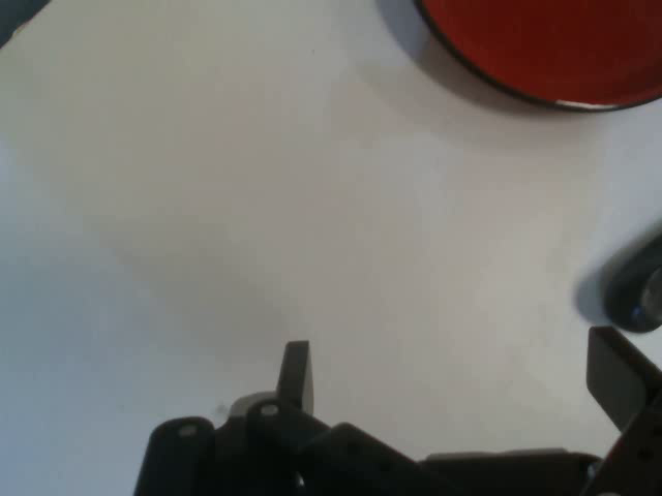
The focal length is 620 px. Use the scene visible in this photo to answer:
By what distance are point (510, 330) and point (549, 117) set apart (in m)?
0.146

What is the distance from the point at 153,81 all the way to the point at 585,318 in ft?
1.069

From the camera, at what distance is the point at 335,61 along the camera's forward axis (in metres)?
0.416

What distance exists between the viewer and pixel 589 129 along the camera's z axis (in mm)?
427

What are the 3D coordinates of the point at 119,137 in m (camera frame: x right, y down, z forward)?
(-0.136, -0.070, 0.404)

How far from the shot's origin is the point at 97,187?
0.403m

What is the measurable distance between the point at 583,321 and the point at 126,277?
11.92 inches

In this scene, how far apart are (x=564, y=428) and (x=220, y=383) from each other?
0.752ft

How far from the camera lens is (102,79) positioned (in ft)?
1.328

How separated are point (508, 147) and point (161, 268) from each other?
0.797 feet

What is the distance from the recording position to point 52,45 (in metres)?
0.403

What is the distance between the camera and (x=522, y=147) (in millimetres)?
424

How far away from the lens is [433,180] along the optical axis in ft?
1.374

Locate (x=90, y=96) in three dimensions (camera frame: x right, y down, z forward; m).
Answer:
(-0.154, -0.097, 0.404)

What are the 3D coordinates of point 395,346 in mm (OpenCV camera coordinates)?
(42, 66, 414)

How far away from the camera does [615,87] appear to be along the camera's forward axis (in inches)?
15.84

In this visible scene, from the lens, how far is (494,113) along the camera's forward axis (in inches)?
16.65

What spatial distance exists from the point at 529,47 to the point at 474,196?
103 millimetres
